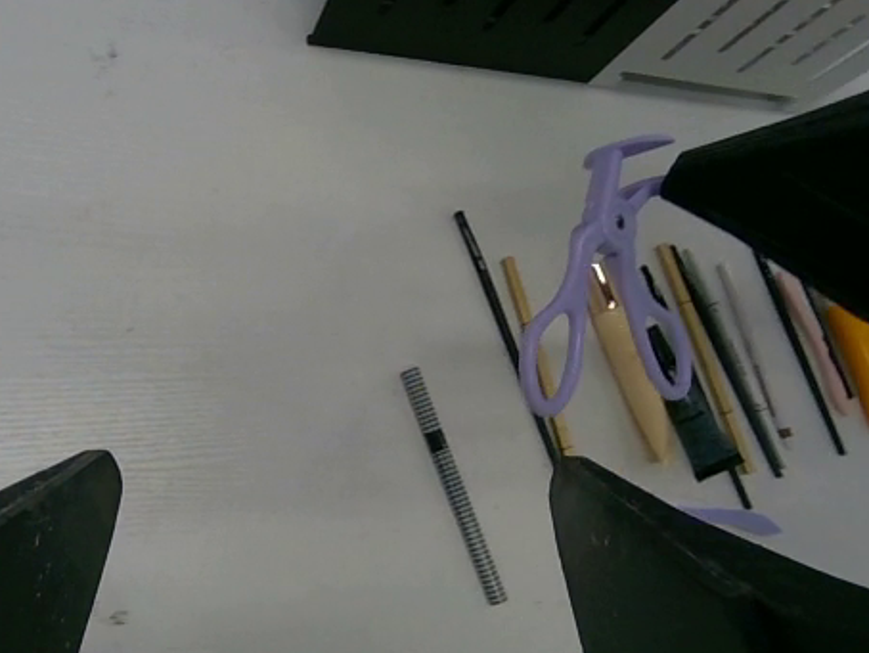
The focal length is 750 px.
**Question:** Where's the scissors relative to the claw, left or right?
**Answer:** right

**Question:** Ignoring left-right and up-down, how far ahead of the fingers along the approach axis is the black pencil at (460, 219) (centimetres)? Leave out the unit.
**Answer:** 25.9

**Question:** What is the fingertip distance to the tan pencil at (519, 299) (centimetres)? Leave out the unit.
**Answer:** 29.8

**Question:** If the gripper moves 19 cm in the direction it points, is it still short of the scissors, or not?
**Answer:** nope

**Question:** Lateral shift needed to align the end effector with the black pencil at (460, 219) (centimetres)? Leave out the unit. Count left as positive.
**Answer:** -6.0

